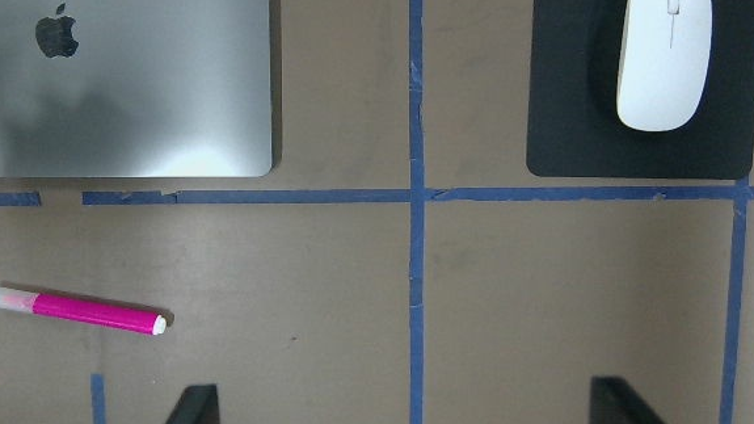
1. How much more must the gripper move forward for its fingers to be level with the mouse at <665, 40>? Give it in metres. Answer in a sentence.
Along the gripper's pointing direction, the mouse at <665, 40> lies ahead of the fingertips by 0.263 metres.
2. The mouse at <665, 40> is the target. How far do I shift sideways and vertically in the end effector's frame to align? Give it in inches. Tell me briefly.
It's 7.7 inches to the right and 4.7 inches up.
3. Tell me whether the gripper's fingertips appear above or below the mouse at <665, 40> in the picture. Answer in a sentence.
The gripper's fingertips appear below the mouse at <665, 40> in the picture.
